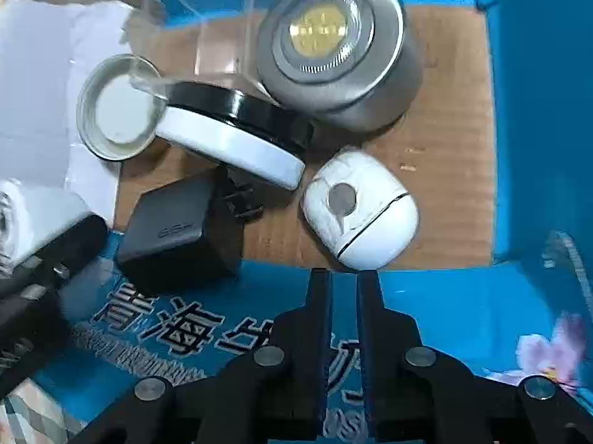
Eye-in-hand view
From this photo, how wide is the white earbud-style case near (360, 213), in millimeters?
Around 51 millimeters, I'd say.
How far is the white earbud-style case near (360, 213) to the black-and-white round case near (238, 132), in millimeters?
Looks like 60 millimeters.
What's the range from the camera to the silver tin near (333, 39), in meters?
I'd say 0.138 meters.
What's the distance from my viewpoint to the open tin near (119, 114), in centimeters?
About 19.0 centimeters from the camera.
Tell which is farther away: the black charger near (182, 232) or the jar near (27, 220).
the black charger
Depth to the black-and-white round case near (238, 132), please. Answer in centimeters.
Close to 13.9 centimeters.
